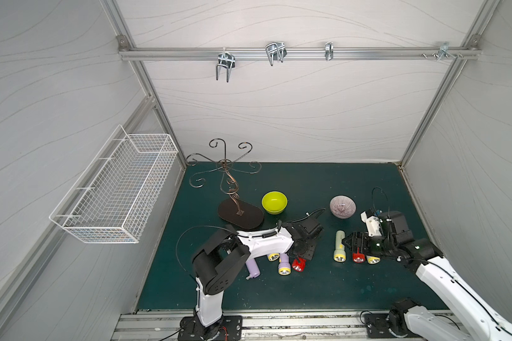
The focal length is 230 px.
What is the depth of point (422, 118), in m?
1.06
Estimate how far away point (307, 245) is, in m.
0.77
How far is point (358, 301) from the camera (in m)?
0.82
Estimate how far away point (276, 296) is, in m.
0.82
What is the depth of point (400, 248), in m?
0.57
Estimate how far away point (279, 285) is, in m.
0.84
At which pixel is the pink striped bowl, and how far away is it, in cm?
(343, 207), 104.6 cm
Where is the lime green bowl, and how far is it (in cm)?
(274, 202), 105.2 cm
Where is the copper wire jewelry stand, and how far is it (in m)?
(229, 210), 1.019 m
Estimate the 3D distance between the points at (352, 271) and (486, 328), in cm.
47.4
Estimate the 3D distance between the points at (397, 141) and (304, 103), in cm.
53.0
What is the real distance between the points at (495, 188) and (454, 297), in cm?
47.0
